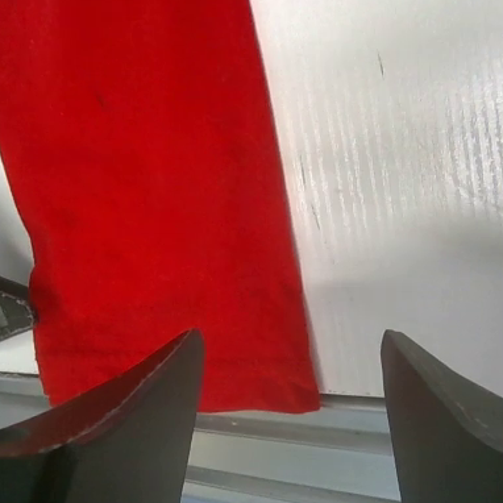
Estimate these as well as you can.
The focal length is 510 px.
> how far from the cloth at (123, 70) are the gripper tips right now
159 mm
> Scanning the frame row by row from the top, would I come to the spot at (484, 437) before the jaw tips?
no
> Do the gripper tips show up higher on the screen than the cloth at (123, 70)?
no
